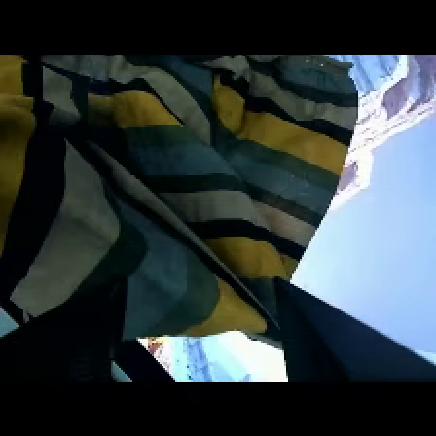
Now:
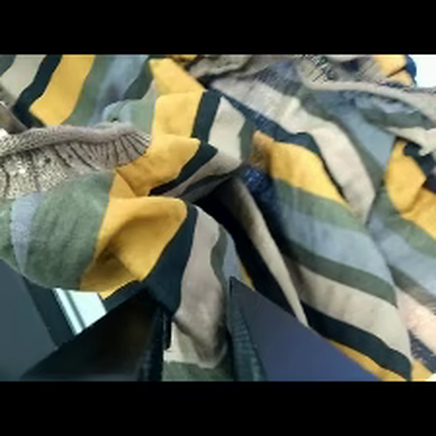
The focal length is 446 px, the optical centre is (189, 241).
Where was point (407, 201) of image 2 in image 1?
[238, 124]
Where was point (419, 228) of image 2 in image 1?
[254, 144]
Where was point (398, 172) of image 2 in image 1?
[222, 100]
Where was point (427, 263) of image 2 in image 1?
[267, 170]
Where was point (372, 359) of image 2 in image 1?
[246, 236]
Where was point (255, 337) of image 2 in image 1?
on the gripper
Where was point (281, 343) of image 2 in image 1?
on the gripper
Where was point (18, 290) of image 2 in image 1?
out of view
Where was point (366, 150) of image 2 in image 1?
[195, 89]
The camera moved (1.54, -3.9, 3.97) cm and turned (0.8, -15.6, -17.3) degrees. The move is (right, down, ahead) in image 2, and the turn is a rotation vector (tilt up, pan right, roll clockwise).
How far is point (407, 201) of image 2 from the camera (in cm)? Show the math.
In image 1: (238, 124)
Lens distortion: small
With the camera's turn undone = (238, 124) rotated by (-0.8, 15.6, 17.3) degrees = (401, 162)
Disparity in y = 162 - 201 = -39 px
Pixels from centre = 162 - 241 = -79 px
Depth = (focal length * move down - pixels from centre * move ahead) / disparity = (446 * (-3.9) - (-79) * 3.97) / (-39) = (-1739.4 - (-313.63)) / (-39) = -1425.77 / (-39) = 36.6 cm
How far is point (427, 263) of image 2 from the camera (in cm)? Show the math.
In image 1: (267, 170)
Lens distortion: small
With the camera's turn undone = (267, 170) rotated by (-0.8, 15.6, 17.3) degrees = (419, 218)
Disparity in y = 218 - 263 = -45 px
Pixels from centre = 218 - 241 = -23 px
Depth = (focal length * move down - pixels from centre * move ahead) / disparity = (446 * (-3.9) - (-23) * 3.97) / (-45) = (-1739.4 - (-91.31)) / (-45) = -1648.09 / (-45) = 36.6 cm
